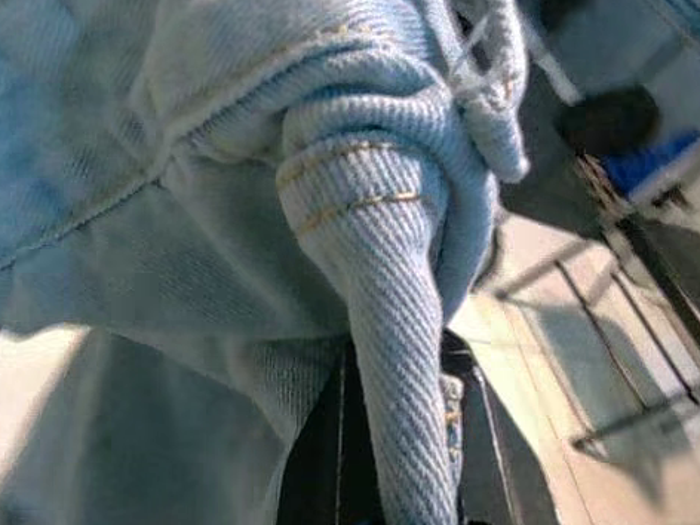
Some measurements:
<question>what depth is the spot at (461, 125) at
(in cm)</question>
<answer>approximately 7.8 centimetres</answer>
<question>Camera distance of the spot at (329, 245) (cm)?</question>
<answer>approximately 7.1 centimetres</answer>
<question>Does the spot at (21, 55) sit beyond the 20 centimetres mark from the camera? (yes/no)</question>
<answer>no</answer>
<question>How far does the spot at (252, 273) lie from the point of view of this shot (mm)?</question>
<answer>approximately 101 millimetres</answer>
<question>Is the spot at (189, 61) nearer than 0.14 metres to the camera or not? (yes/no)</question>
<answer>yes</answer>
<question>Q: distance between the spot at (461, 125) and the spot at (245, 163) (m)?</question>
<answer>approximately 0.032 metres</answer>
